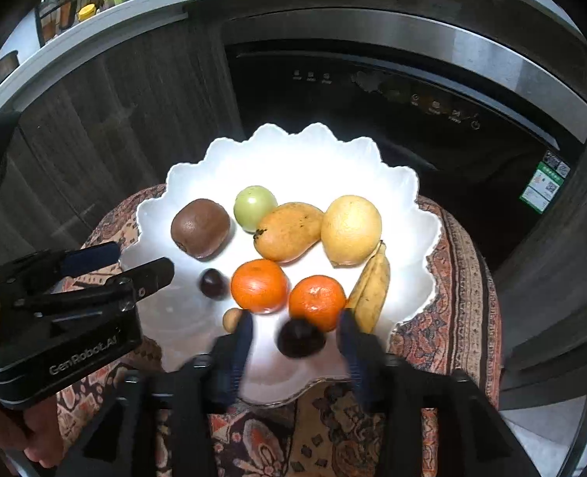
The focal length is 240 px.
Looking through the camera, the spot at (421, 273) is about 15.8 centimeters away.
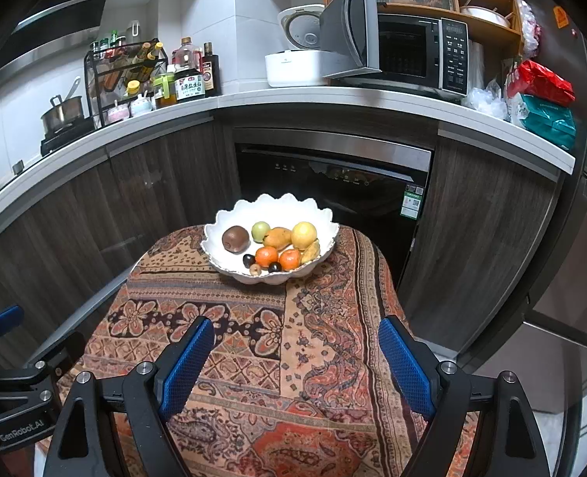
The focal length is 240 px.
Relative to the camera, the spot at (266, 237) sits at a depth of 50.5 centimeters.
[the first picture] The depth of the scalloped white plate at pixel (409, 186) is 20.5 centimeters.
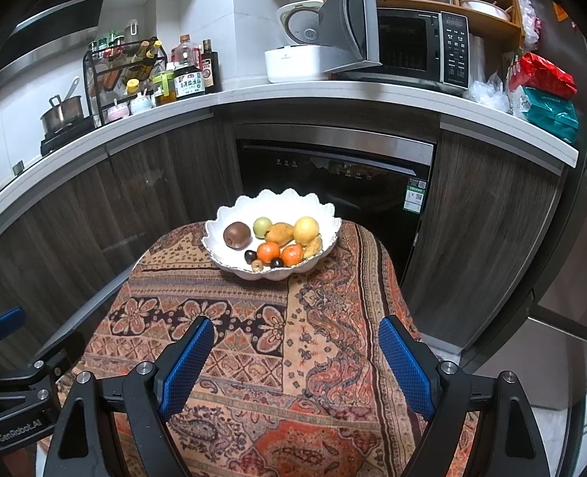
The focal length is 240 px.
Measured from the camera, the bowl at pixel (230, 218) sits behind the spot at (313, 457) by 36.4 centimeters.
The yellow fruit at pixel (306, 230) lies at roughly 49.4 centimeters from the camera.
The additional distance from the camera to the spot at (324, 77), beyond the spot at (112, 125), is 29.4 centimeters.
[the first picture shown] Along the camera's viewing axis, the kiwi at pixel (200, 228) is 21.9 centimeters out.
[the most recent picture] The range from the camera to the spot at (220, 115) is 69.6 centimeters.
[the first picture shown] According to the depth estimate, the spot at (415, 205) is 19.5 centimeters from the camera.
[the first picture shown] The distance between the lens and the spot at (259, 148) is 27.9 centimeters.
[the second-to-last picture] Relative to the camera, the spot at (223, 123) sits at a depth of 71.3 centimeters.
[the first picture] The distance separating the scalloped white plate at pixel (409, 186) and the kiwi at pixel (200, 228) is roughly 20.3 centimeters.
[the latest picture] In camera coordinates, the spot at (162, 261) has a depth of 51.3 centimeters.
